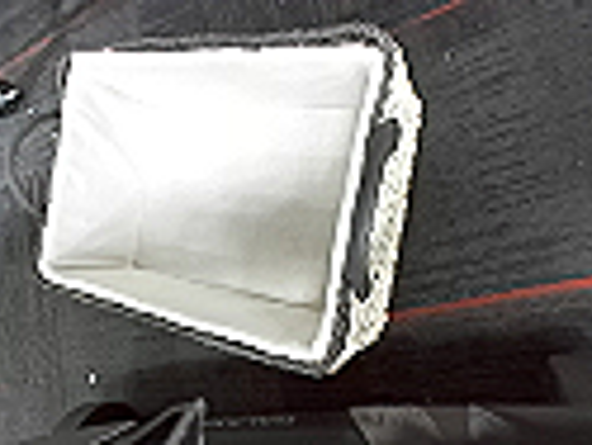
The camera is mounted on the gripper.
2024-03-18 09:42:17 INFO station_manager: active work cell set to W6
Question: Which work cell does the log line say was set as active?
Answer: The active work cell was set to W6.

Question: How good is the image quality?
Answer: Blurry, low resolution and overexposed in places

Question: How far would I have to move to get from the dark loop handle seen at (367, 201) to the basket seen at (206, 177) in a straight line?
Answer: 33.3 centimetres.

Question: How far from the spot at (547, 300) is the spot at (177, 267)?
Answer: 45.5 centimetres.

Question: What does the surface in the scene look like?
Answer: It is a dark grey or black surface with a streaky texture and thin red lines.

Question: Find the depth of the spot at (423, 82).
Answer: 49.5 centimetres.

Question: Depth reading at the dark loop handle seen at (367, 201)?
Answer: 30.9 centimetres.

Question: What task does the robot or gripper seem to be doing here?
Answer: Possibly approaching or handling a container

